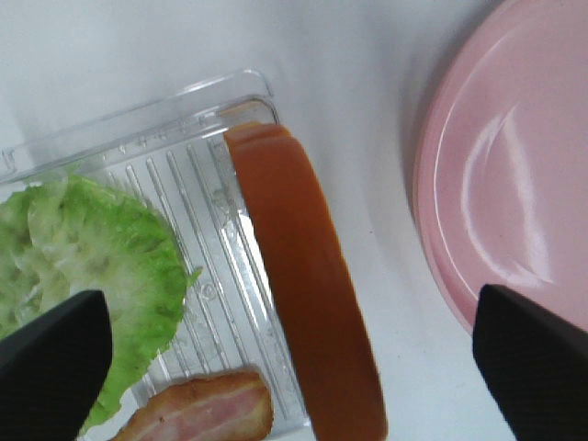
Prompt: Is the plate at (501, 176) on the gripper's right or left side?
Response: right

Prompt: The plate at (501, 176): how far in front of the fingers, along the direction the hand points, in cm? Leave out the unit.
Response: 12.1

